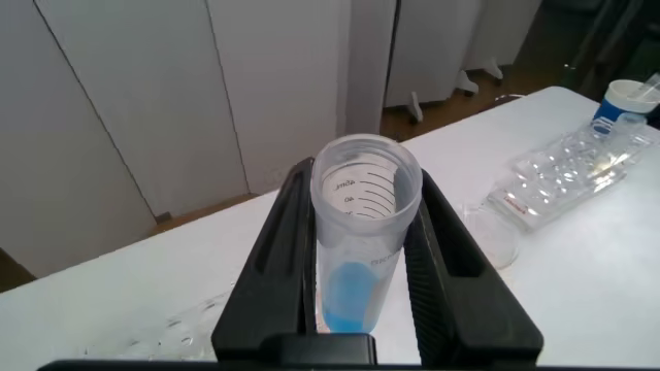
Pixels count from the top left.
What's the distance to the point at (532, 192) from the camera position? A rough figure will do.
around 442 mm
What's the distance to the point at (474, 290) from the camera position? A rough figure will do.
around 75 mm
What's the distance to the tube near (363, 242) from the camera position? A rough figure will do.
around 96 mm
